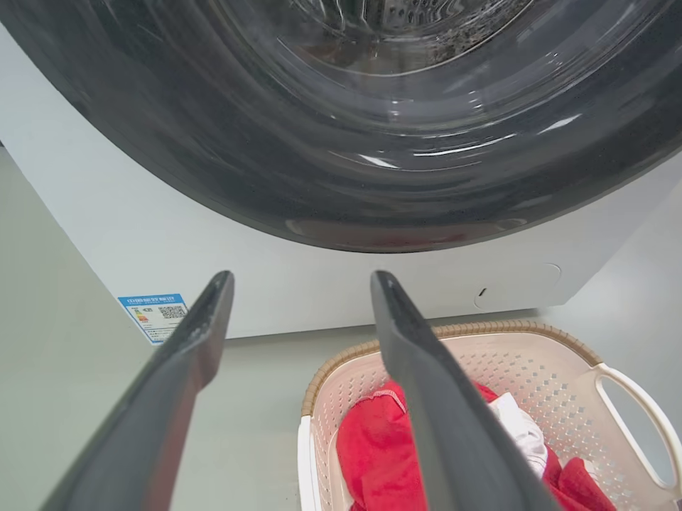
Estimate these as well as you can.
the spot at pixel <153, 319> / the basket at pixel <526, 368> distance: 398 millimeters
the spot at pixel <467, 69> / the spot at pixel <366, 404> distance: 297 millimeters
the spot at pixel <1, 326> / the spot at pixel <532, 345> distance: 664 millimeters
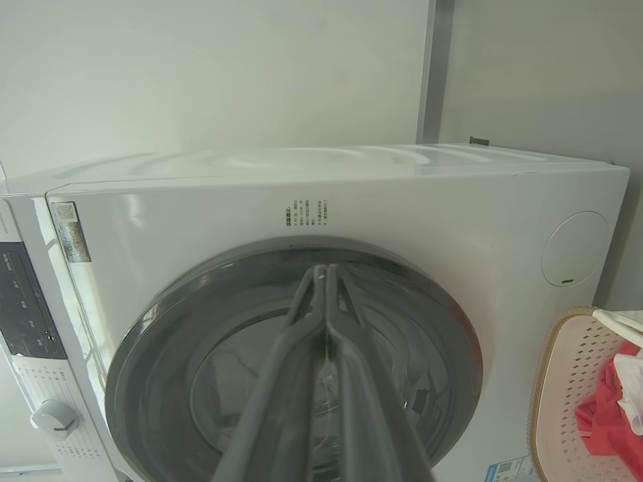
the basket at pixel <564, 387> / the spot at pixel <72, 25> distance: 1241 millimeters
the spot at pixel <181, 340> / the spot at pixel <156, 288> distance: 69 millimeters
the spot at pixel <110, 365> / the spot at pixel <380, 122> distance: 882 millimeters
